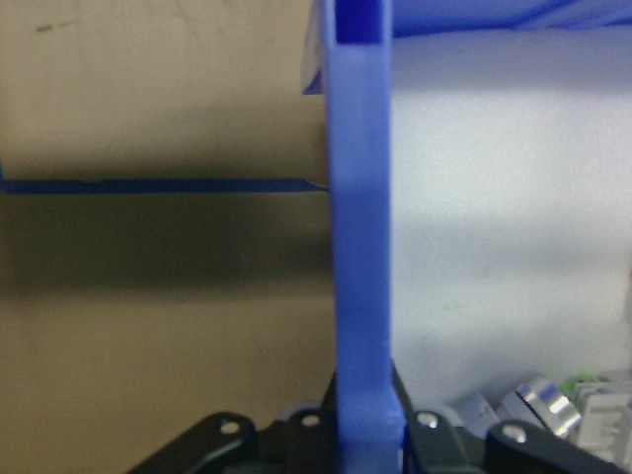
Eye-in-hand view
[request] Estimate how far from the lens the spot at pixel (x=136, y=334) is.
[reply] Approx. 0.341 metres.
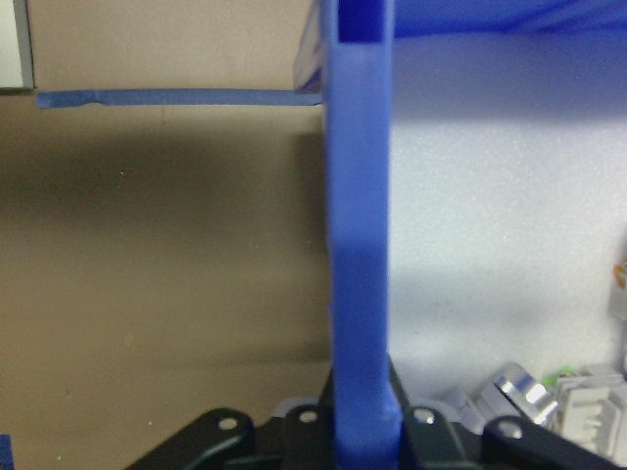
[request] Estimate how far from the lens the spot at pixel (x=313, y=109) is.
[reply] Approx. 0.301 metres.
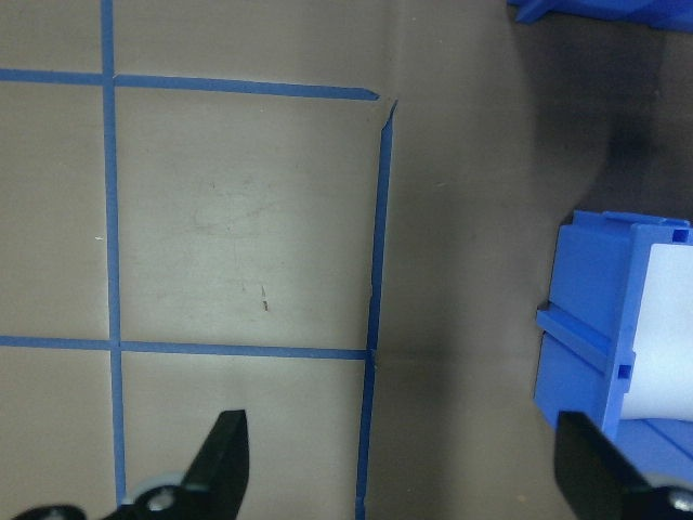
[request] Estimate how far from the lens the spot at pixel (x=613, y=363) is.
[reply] Approx. 0.346 metres.
